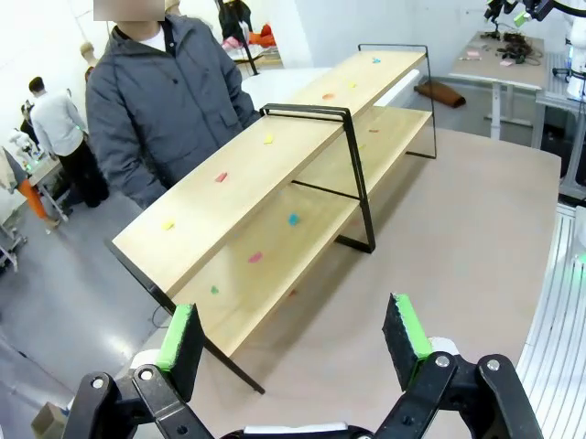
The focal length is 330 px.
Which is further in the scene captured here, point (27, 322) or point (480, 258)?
point (27, 322)

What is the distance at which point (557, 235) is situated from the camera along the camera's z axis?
2.545ft

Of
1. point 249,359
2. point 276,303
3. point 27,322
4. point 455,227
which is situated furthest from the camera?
point 27,322

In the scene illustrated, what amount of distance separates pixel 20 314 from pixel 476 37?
461.3 centimetres

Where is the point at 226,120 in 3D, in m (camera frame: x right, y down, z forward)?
(-0.223, -0.338, 1.027)

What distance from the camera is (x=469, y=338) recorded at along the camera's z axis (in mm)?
545

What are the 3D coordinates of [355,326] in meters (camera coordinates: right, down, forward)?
(0.121, 0.206, 0.642)

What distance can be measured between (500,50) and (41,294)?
13.819 ft

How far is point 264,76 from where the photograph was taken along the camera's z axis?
2.07 meters

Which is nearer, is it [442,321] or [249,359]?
[442,321]

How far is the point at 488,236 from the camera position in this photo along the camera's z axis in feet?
2.28

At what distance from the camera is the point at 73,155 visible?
283.2 cm

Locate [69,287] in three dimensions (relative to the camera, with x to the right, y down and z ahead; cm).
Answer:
(-193.7, 53.9, 235.5)

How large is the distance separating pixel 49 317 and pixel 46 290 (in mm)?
440

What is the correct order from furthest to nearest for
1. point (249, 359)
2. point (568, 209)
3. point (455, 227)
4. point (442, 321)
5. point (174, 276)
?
point (568, 209) → point (455, 227) → point (249, 359) → point (442, 321) → point (174, 276)

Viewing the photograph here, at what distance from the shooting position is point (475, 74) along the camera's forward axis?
153.7cm

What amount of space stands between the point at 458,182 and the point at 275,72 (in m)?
1.62

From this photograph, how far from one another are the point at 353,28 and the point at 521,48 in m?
1.25

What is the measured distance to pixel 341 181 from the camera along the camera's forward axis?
0.73m

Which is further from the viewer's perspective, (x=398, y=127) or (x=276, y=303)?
(x=398, y=127)

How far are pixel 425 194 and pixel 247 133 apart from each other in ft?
1.69

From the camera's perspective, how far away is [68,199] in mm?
3481

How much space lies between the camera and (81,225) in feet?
10.09
